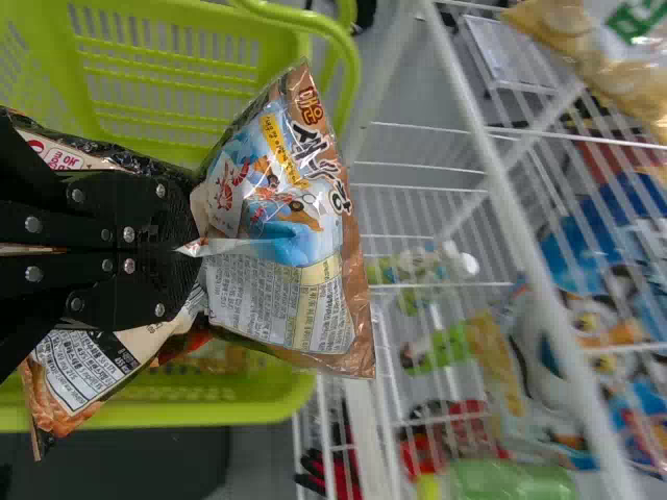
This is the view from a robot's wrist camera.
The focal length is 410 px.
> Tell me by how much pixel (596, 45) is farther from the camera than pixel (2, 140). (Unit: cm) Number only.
25.0
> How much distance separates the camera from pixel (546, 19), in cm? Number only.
35.8
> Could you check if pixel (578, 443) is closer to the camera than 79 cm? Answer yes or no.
Yes
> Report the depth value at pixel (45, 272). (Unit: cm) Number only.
10.1
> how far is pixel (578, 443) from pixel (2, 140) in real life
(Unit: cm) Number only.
44.1
